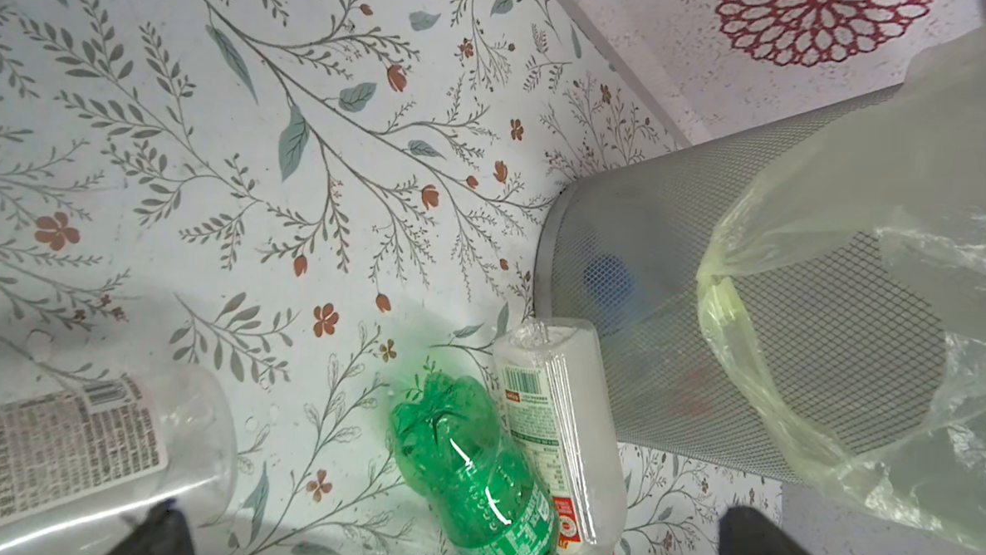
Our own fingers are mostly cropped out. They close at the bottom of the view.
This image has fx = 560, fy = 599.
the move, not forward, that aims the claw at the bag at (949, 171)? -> In its own frame, the gripper should go toward the bag by 20.4 cm to the right and 0.3 cm up.
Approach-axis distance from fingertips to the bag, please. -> The axial distance from the jaws to the bag is 14.9 cm.
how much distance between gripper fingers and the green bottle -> Measured from the fingertips, the green bottle is 20.4 cm away.
